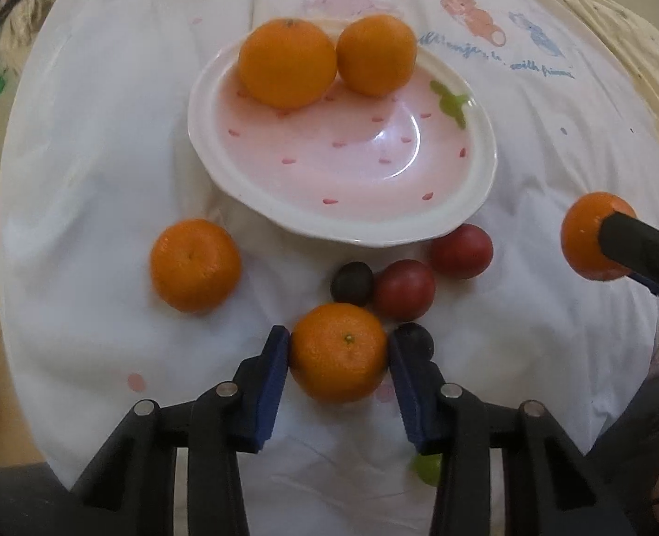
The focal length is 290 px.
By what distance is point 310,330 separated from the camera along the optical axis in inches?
4.41

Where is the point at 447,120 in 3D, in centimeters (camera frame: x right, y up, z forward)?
(8.6, 10.8, 17.7)

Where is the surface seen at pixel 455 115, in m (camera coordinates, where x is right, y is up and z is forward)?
(0.092, 0.112, 0.174)

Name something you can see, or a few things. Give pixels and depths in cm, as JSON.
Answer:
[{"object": "loose mandarin", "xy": [195, 265], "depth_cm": 10.9}, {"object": "green grape", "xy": [426, 467], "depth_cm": 10.7}, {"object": "pink strawberry-pattern plate", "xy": [447, 225], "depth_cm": 13.6}]

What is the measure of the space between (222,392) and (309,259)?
83 mm

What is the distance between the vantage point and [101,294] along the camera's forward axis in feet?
0.371

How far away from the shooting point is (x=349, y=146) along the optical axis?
0.551 feet

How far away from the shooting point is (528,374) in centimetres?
13.4

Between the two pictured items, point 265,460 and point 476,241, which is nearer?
point 265,460

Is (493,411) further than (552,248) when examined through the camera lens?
No

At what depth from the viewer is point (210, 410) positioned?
0.219ft

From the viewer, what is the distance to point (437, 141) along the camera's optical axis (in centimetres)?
17.6

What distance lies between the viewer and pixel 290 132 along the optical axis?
16.3 cm

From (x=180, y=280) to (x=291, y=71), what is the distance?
0.122 m

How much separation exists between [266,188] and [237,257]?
0.136ft

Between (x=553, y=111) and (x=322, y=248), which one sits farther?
(x=553, y=111)

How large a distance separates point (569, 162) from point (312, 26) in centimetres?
25.3

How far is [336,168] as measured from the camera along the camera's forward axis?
163 millimetres
